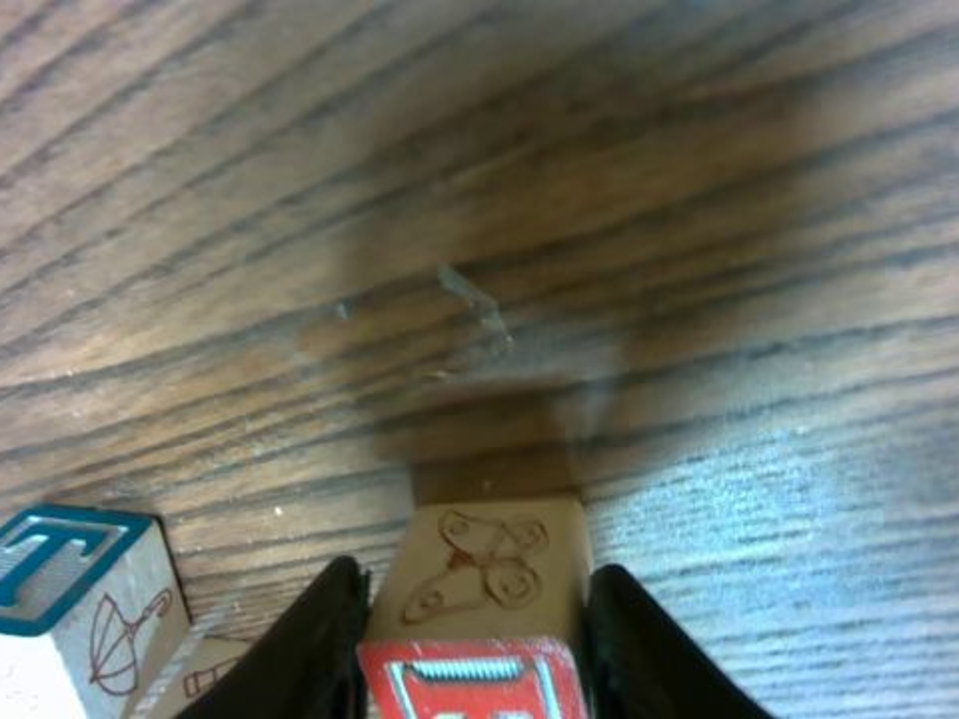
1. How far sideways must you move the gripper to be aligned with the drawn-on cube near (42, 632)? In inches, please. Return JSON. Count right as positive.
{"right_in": -2.8}
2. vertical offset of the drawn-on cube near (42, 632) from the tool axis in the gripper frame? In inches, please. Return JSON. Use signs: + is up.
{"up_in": -0.4}
